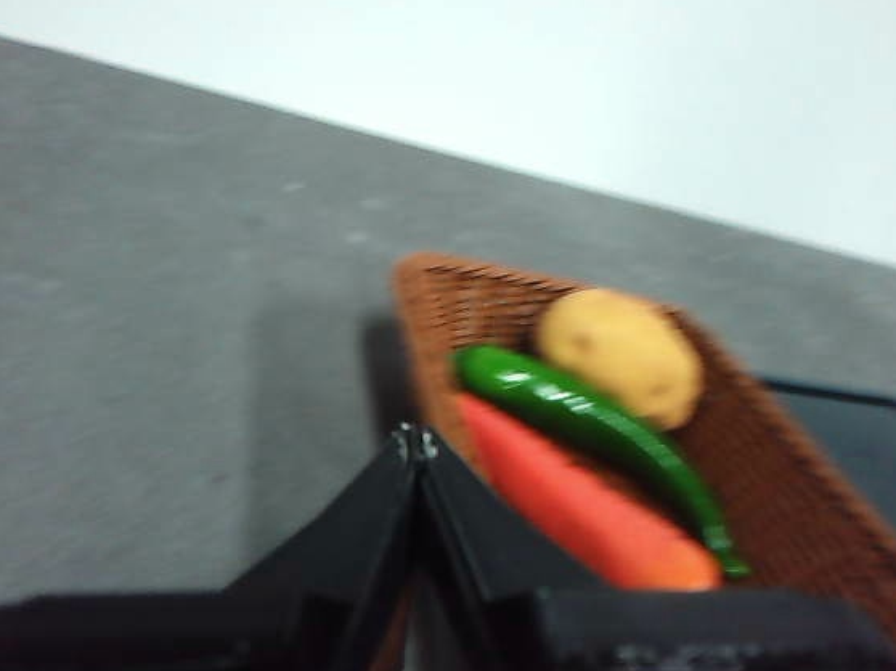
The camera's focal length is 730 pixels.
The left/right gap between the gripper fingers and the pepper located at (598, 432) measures 8.8 centimeters to the right.
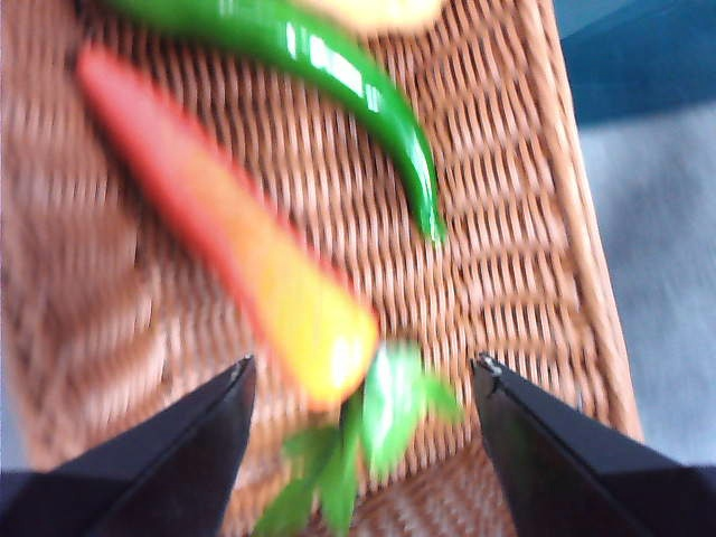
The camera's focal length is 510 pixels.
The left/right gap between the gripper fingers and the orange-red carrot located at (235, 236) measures 4.5 centimeters to the left.
